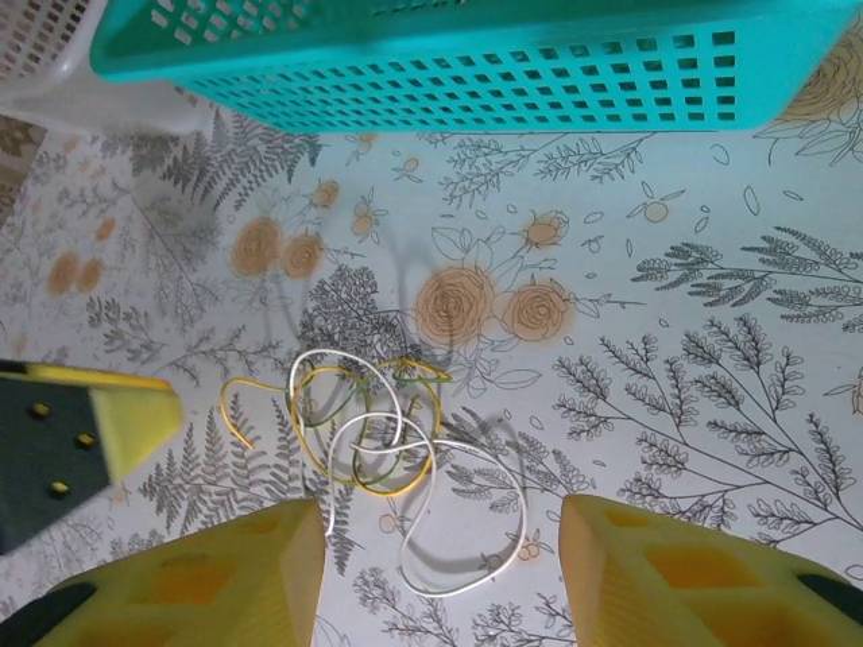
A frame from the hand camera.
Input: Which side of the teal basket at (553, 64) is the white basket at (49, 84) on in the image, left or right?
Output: left
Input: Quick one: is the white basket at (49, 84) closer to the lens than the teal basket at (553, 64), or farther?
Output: farther
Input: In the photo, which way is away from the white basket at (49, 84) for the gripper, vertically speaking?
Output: down
